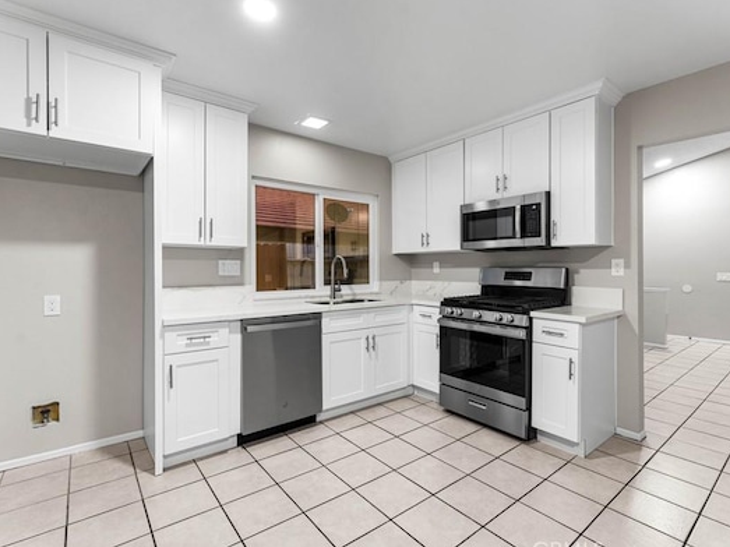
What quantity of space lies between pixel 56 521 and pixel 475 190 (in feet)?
11.7

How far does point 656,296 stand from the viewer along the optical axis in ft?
18.5

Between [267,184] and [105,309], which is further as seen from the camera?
[267,184]

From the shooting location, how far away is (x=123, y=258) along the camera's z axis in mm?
2781

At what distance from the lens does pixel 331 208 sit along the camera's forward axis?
159 inches

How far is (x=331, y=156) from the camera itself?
393 cm

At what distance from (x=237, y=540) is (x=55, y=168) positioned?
247cm

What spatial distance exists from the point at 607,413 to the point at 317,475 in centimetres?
209

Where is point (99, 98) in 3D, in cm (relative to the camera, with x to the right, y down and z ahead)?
(-145, -96, 212)

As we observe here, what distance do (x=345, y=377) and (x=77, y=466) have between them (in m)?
1.84

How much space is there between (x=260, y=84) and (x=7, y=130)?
141 centimetres

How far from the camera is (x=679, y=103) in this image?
2.62 m

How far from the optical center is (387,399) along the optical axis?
362cm

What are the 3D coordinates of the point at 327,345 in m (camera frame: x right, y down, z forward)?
(-0.30, 0.57, 3.15)

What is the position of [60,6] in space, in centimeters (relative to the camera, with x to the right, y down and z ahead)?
(-147, -130, 188)

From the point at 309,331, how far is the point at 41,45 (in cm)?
227

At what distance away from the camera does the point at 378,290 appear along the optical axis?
14.3ft

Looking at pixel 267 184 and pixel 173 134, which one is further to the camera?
pixel 267 184

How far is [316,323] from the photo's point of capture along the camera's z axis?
3.06m

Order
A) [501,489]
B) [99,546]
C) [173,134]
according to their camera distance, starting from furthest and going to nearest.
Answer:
1. [173,134]
2. [501,489]
3. [99,546]

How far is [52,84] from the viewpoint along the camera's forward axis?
6.54ft

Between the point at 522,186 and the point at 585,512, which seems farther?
the point at 522,186

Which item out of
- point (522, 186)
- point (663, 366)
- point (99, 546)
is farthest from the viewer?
point (663, 366)
